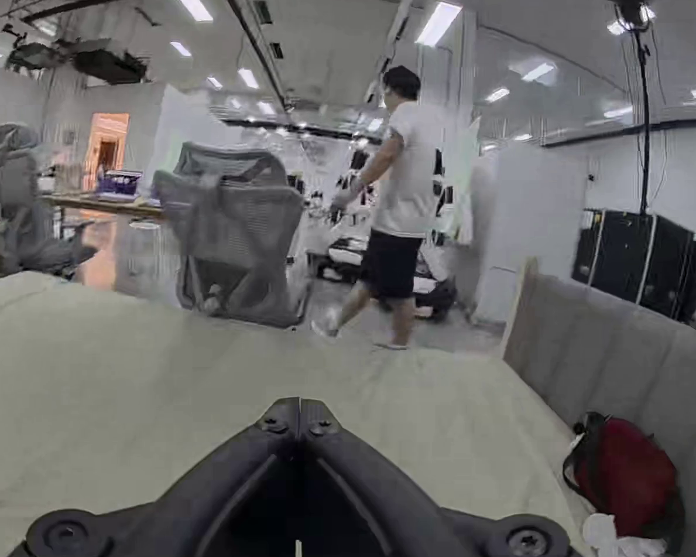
### Find the distance between the spot at pixel column 454, row 89 and the camera.
around 5.3 m

### How far off is the spot at pixel column 384, row 403 from whoever took this picture?
around 0.8 m

### I want to know how far the spot at pixel column 547, row 47 is from the camera.
around 5.1 m

### From the camera's point of view, is the spot at pixel column 161, row 420 more than 0.8 m away? Return a boolean.
false

### Estimate the distance between the camera and the spot at pixel column 170, row 159.
around 6.3 m

### Quick one: depth of the spot at pixel column 354, row 17?
around 5.4 m

